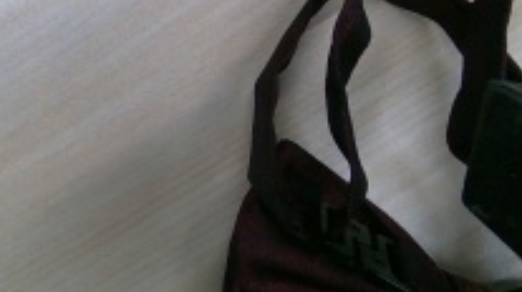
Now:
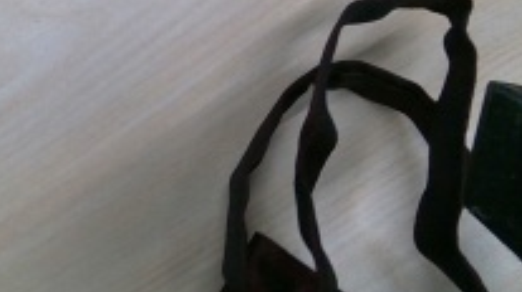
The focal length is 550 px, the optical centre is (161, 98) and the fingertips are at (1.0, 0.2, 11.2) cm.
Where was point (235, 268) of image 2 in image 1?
[264, 167]
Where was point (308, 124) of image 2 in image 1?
[342, 20]
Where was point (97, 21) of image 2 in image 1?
out of view
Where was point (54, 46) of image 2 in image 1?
out of view
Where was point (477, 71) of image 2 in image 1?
out of view
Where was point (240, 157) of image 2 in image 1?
[268, 60]
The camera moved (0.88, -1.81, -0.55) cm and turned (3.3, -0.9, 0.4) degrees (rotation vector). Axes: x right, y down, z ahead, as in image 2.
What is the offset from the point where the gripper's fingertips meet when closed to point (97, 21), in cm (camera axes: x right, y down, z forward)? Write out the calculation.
Same point in image 1: out of view, so can't triangulate
Depth: about 16.7 cm
Right of the camera = (x - centre x) * depth / focal length = (97 - 161) * 16.7 / 550 = -1.9 cm
Down from the camera = (y - centre y) * depth / focal length = (21 - 98) * 16.7 / 550 = -2.3 cm
Offset = (right, down, depth) - fingertips = (-1.9, -2.3, 16.7) - (1.0, 0.2, 11.2) = (-2.9, -2.5, 5.5) cm
Between the fingers? no
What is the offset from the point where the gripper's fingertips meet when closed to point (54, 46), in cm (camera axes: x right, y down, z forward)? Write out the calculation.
Same point in image 1: out of view, so can't triangulate
Depth: about 16.5 cm
Right of the camera = (x - centre x) * depth / focal length = (54 - 161) * 16.5 / 550 = -3.2 cm
Down from the camera = (y - centre y) * depth / focal length = (46 - 98) * 16.5 / 550 = -1.6 cm
Offset = (right, down, depth) - fingertips = (-3.2, -1.6, 16.5) - (1.0, 0.2, 11.2) = (-4.2, -1.8, 5.3) cm
Between the fingers? no
